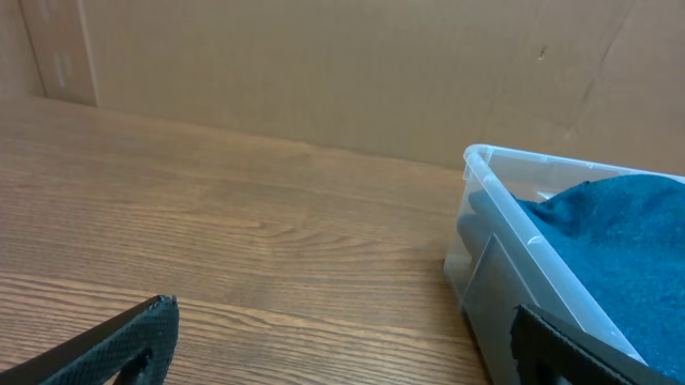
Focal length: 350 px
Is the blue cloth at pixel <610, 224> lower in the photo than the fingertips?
No.
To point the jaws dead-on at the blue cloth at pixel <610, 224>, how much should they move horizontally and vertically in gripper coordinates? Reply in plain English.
Aligning the claw with the blue cloth at pixel <610, 224> in gripper coordinates takes 9 in right and 3 in down.
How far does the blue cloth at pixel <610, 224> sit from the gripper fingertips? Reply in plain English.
About 12 in from the blue cloth at pixel <610, 224>.
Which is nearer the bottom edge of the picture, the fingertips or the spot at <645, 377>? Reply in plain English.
The spot at <645, 377> is nearer the bottom of the picture than the fingertips.
